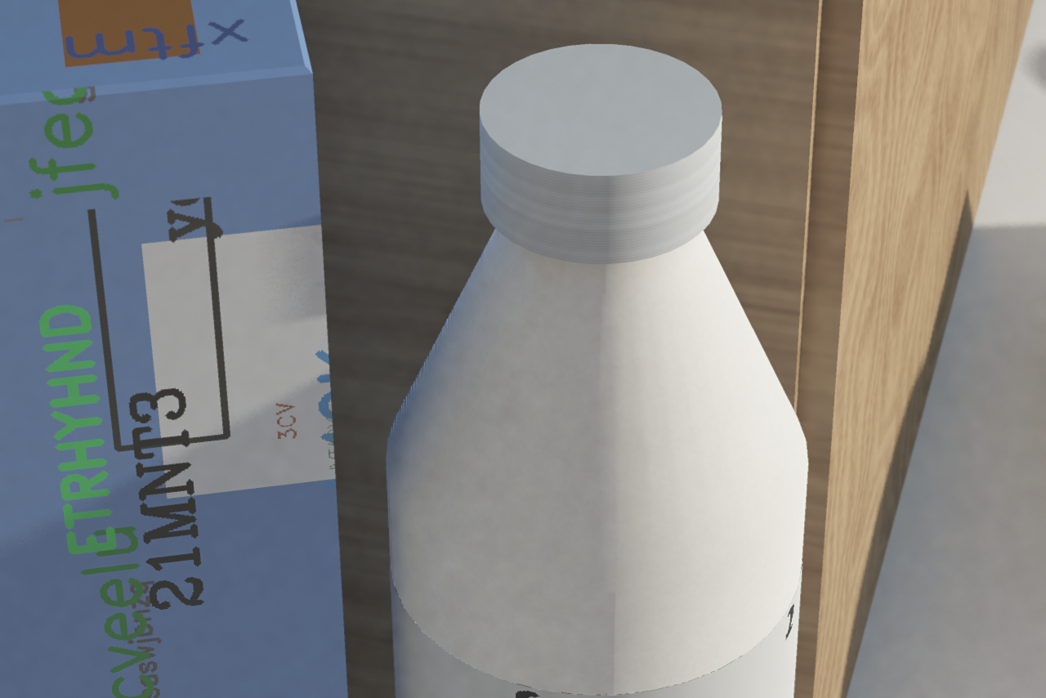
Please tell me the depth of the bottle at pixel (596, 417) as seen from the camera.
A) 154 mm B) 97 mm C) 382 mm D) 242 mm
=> C) 382 mm
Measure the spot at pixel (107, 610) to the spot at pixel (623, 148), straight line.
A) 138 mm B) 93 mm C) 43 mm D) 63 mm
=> B) 93 mm
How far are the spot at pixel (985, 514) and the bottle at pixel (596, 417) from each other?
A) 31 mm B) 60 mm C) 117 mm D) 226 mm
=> D) 226 mm
